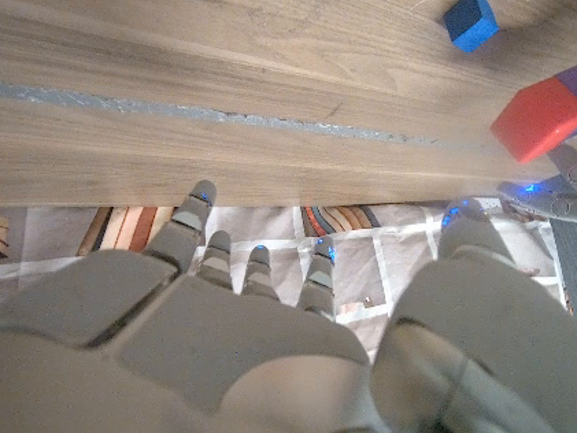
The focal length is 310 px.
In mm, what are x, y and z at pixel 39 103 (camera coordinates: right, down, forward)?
(-210, -88, 277)

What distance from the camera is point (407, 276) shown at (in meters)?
0.66

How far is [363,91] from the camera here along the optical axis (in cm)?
31.4

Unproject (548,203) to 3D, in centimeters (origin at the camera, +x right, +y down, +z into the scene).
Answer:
(24.7, -1.1, 27.3)

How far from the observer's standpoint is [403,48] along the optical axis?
0.876ft

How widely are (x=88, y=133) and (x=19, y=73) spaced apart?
8.0 cm

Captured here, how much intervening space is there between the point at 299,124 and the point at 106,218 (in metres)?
0.34

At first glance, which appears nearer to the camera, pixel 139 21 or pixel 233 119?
pixel 139 21

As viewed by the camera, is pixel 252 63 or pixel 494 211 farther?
pixel 494 211

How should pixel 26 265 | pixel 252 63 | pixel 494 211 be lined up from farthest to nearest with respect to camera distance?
1. pixel 494 211
2. pixel 26 265
3. pixel 252 63

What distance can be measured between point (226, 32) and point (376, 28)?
0.12 metres

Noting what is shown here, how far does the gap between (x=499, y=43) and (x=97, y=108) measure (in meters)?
0.37

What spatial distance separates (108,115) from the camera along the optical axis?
0.30 meters

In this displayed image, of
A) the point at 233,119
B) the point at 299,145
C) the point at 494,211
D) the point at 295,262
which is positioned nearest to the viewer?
the point at 233,119

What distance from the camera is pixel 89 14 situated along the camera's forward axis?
21.0 centimetres

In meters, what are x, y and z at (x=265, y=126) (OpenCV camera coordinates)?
(-0.025, -0.093, 0.350)

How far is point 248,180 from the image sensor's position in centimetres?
47.8

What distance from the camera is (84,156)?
362mm

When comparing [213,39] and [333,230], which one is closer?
[213,39]

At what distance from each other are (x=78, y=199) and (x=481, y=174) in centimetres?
71.5

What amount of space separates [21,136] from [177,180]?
0.17 m

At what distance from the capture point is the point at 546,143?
22.5 cm

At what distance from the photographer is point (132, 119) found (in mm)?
311
